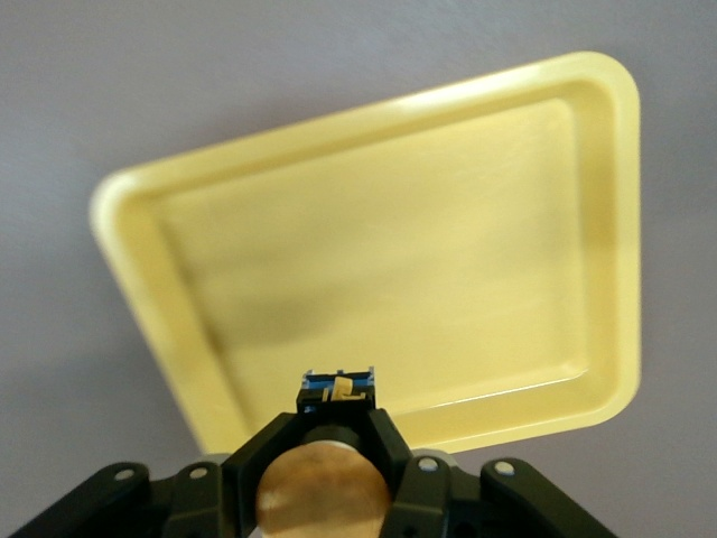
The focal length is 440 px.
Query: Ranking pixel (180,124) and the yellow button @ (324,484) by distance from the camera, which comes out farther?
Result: Pixel (180,124)
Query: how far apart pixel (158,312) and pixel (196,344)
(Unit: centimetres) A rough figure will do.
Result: 4 cm
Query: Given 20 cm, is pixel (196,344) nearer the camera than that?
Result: No
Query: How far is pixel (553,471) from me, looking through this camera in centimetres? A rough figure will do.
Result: 38 cm
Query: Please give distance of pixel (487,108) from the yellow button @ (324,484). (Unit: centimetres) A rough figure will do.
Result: 23 cm
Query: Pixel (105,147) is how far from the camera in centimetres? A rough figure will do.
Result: 28 cm
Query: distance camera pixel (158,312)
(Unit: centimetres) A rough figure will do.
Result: 30 cm
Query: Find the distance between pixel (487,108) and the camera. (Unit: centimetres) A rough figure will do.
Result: 26 cm
